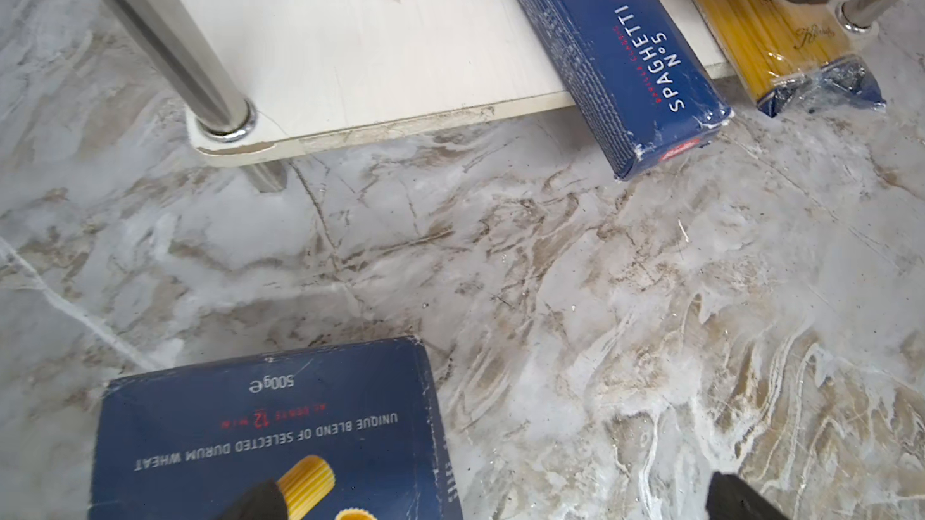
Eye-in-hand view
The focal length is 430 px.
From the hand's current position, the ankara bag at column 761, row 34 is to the right.
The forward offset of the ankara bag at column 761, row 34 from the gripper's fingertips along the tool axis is 259mm.
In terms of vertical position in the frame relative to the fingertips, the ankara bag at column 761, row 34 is further up.
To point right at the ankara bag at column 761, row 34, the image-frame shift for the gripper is up.
